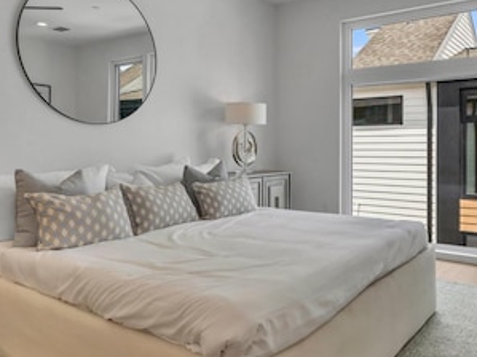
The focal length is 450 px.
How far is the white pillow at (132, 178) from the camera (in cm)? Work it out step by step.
Edges: (107, 184), (151, 182)
Actual size ~ 31.6 cm
Size in pixels = sqrt((151 - 107)**2 + (184 - 182)**2) = 44 px
Depth = focal length * actual size / size in pixels = 450 * 31.6 / 44 = 323.2 cm
